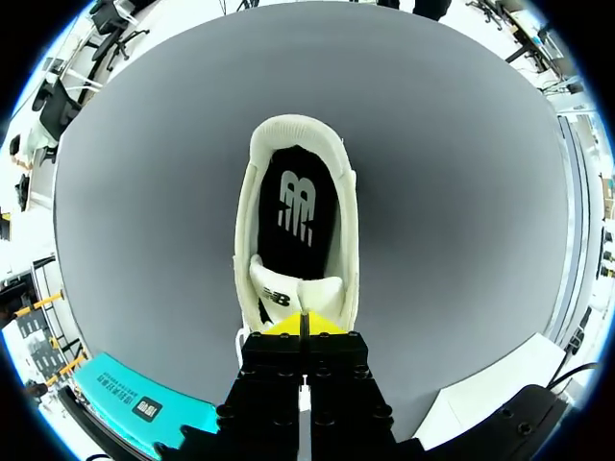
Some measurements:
Taking point (186, 111) as the reference, how far behind it is point (171, 371) in depth? Reply in plain English. My estimate is 2.0in.
Less than 3in between the lens and point (329, 123)? Return a boolean. False
Let me know the depth of point (395, 192). Reply in plain English. Roughly 7.6in.
What is the Euclidean distance between point (329, 123) and point (448, 315)? Reply in plain English. Close to 10.9in.
does point (448, 315) sit further than 14in away from the lens
Return a boolean. False
Give me the depth of point (477, 215). Reply in plain English. About 7.4in from the camera.
I'd like the distance from the camera to point (373, 67). Reply in plain English. It's roughly 6.9in from the lens.
What is the Euclidean distance between point (186, 111) and point (171, 371)? Reply in plain English. Straight line: 16.4in.
